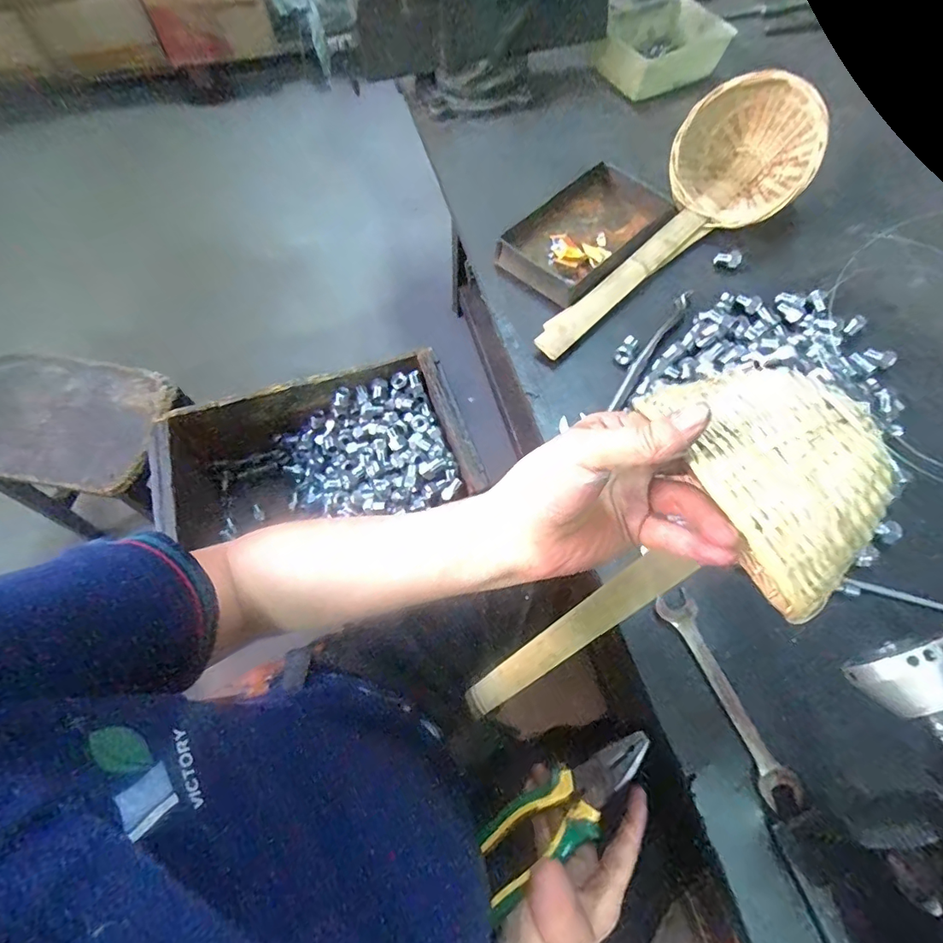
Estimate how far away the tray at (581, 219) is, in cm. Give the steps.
Opposite edges: (522, 284), (639, 180)
Real span across the view ≈ 21.0 cm
Span in pixels = √((639 − 522)² + (284 − 180)²) = 157 px
Focal length ≈ 490 px
Depth = focal length × real span ÷ span in pixels = 490 × 21.0 ÷ 157 = 65.5 cm
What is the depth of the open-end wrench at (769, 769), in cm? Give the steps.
Opposite edges: (666, 594), (795, 814)
Real span across the view ≈ 21.2 cm
Span in pixels = √((795 − 666)² + (814 − 594)²) = 255 px
Depth = focal length × real span ÷ span in pixels = 490 × 21.2 ÷ 255 = 40.7 cm
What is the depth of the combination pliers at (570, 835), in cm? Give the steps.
Opposite edges: (643, 732), (494, 927)
Real span across the view ≈ 19.9 cm
Span in pixels = √((643 − 494)² + (927 − 732)²) = 245 px
Depth = focal length × real span ÷ span in pixels = 490 × 19.9 ÷ 245 = 39.8 cm
